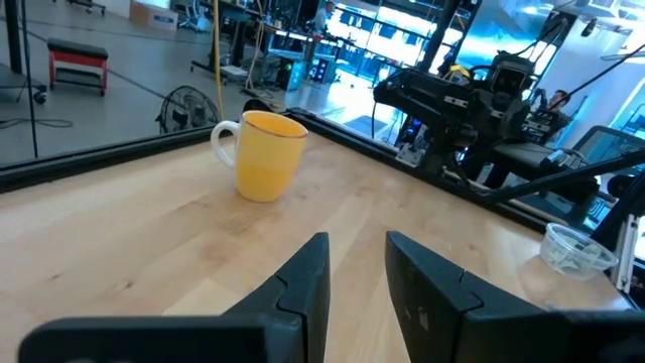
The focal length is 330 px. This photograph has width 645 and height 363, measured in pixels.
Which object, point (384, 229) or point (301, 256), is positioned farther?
point (384, 229)

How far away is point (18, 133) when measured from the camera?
198.6 cm

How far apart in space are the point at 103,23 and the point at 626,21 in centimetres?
673.8

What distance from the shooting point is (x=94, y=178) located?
371 mm

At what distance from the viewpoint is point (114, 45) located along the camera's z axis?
4.563 m

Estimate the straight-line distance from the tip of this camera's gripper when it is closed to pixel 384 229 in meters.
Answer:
0.385

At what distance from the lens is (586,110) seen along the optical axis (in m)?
3.615

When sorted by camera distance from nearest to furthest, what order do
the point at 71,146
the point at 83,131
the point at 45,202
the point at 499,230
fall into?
the point at 45,202, the point at 499,230, the point at 71,146, the point at 83,131

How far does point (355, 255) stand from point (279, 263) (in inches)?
4.00

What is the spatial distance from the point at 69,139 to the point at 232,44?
299.4 centimetres

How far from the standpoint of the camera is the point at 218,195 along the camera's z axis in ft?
1.389

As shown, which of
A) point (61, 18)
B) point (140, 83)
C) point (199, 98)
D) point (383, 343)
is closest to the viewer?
point (383, 343)

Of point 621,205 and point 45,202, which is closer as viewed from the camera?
point 45,202

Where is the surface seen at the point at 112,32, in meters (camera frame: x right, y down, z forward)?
(-3.268, -2.336, 4.955)

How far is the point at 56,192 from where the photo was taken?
33.2cm

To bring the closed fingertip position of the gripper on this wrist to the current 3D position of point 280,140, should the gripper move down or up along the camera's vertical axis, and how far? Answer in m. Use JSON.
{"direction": "up", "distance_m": 0.072}

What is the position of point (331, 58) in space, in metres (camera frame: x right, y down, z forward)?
(0.083, -1.777, 4.598)

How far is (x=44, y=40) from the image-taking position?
3327mm

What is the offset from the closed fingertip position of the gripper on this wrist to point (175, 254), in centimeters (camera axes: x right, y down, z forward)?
(-15.2, 4.7, 19.9)

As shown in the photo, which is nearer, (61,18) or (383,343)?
(383,343)

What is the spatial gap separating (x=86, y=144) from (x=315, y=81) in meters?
3.333

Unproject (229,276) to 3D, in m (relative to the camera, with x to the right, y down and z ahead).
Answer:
(-0.090, 0.086, 0.305)

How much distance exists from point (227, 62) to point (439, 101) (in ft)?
15.820

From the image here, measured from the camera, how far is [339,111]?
4218mm

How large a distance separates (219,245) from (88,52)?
3.301m

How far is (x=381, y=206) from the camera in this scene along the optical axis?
549 mm

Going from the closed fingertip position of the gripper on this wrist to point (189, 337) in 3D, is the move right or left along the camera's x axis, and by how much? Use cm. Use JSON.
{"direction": "left", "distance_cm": 2.5}
